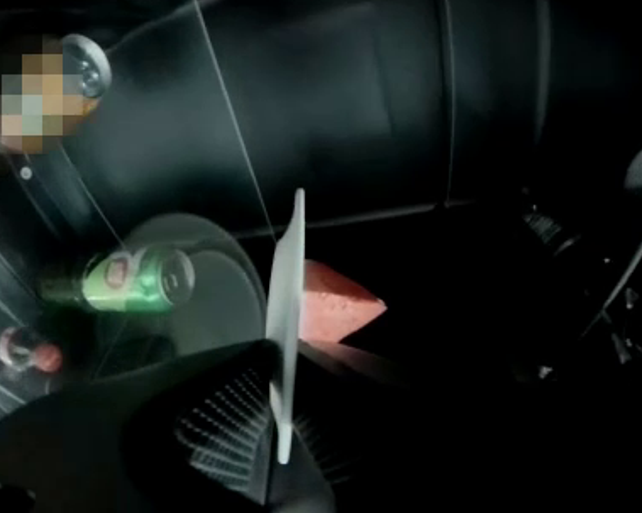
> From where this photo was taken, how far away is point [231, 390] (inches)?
The camera is 3.5 in from point [231, 390].
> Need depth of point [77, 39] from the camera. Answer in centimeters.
It's 8.9 cm away.
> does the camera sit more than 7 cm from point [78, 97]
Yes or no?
Yes
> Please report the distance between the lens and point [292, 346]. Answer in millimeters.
104 mm or so.
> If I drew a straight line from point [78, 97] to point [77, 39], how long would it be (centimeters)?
My estimate is 4.4 cm.
